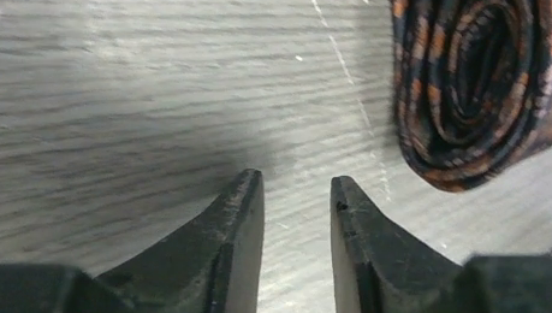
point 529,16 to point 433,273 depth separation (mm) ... 66
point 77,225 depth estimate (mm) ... 123
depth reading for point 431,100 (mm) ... 178
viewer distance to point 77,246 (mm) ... 125
